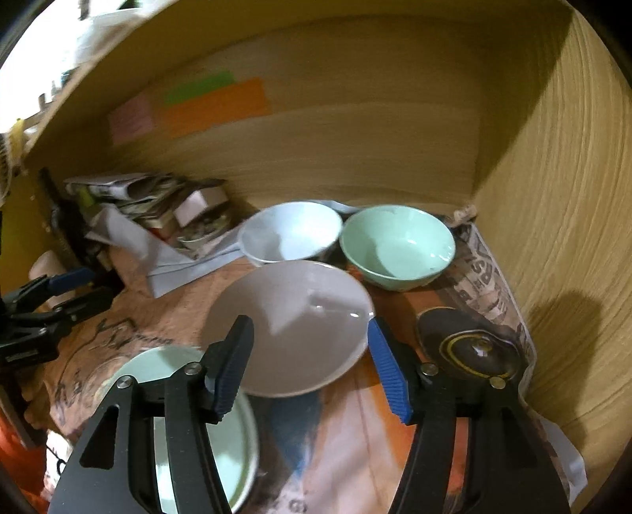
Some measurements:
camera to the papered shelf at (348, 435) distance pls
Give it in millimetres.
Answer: 162 millimetres
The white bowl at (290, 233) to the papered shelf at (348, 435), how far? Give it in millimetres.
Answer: 302 millimetres
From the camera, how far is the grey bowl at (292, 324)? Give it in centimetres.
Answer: 27.0 centimetres
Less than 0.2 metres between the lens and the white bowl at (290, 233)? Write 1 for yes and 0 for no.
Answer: 0
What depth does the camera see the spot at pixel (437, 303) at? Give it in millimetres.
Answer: 259 millimetres
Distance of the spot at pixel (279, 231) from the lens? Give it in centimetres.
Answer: 39.2 centimetres
